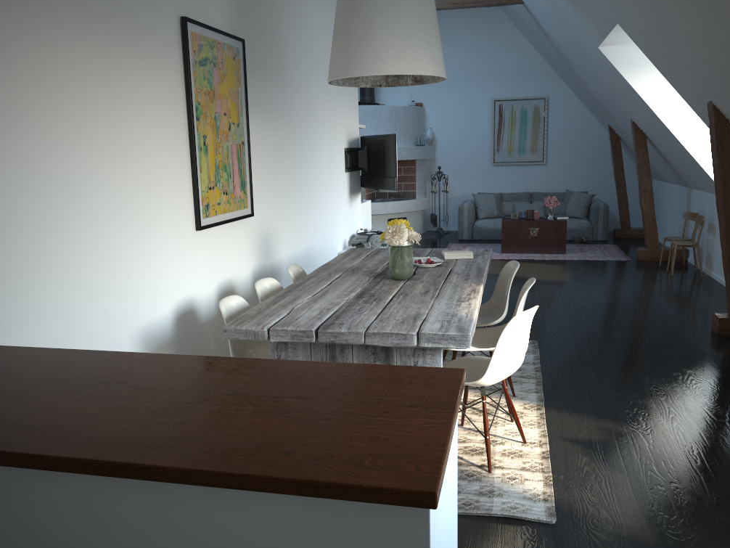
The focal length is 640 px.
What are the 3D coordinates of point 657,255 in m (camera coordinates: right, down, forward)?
(3.90, -0.25, 8.60)

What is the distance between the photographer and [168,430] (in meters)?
1.54

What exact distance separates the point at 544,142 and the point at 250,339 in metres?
9.79

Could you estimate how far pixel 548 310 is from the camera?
244 inches

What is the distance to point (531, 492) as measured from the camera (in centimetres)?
294

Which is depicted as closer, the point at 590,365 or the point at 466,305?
the point at 466,305

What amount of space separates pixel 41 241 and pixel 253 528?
5.52 feet

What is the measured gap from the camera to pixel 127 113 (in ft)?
10.1

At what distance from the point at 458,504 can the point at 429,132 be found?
9.73 m

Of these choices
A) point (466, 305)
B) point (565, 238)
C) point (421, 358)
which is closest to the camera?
point (421, 358)

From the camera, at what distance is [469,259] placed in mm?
4530

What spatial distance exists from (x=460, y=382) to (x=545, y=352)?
3348mm

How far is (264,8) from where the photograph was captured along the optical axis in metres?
4.71

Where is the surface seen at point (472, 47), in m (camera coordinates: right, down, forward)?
(1.94, -4.08, 11.59)

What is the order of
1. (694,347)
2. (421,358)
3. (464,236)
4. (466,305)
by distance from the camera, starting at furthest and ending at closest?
(464,236)
(694,347)
(466,305)
(421,358)

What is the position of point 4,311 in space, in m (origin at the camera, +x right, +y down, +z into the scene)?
(-1.32, 0.14, 2.36)

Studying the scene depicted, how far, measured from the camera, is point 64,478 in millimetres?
1489

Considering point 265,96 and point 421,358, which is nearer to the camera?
point 421,358

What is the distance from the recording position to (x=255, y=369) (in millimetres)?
1951

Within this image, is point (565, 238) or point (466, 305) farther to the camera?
point (565, 238)

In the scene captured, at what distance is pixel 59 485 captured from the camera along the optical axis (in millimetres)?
1497

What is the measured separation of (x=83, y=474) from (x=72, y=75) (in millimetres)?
1908

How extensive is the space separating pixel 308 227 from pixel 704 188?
499 centimetres
